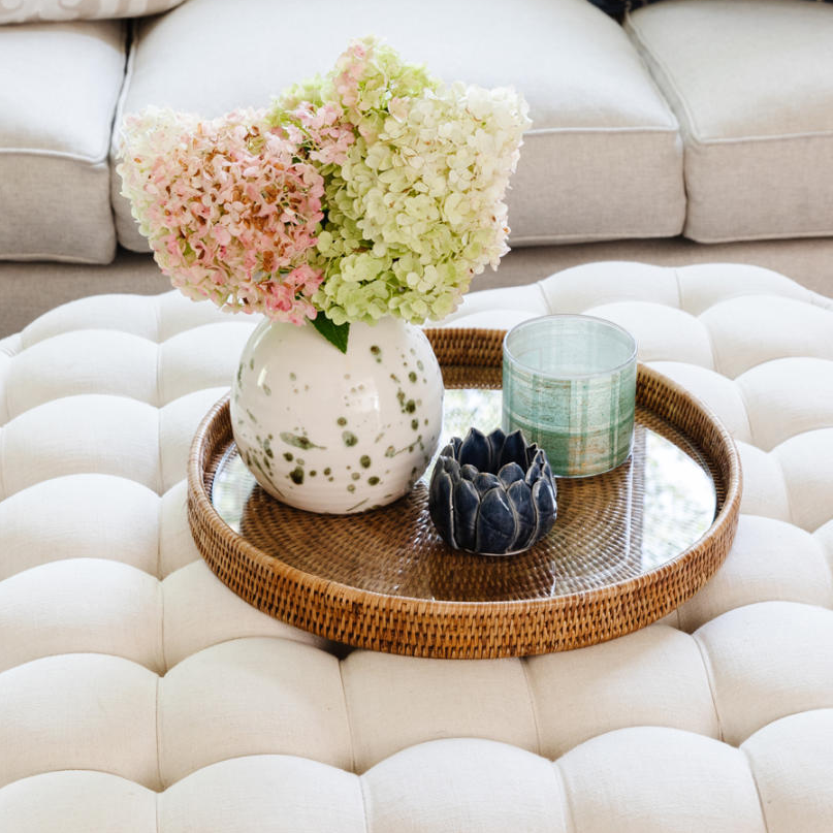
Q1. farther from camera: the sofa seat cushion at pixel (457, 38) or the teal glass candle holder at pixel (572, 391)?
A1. The sofa seat cushion, it's more distant.

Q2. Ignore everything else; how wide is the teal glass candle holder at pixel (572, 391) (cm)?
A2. 12 cm

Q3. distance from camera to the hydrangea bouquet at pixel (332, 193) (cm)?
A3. Its depth is about 157 cm.

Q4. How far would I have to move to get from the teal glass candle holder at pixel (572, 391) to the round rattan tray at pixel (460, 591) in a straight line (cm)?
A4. Somewhere around 21 cm.

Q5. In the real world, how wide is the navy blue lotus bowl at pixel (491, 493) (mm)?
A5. I'd say 102 mm.

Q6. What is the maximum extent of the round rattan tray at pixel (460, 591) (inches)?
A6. It measures roughly 17 in.

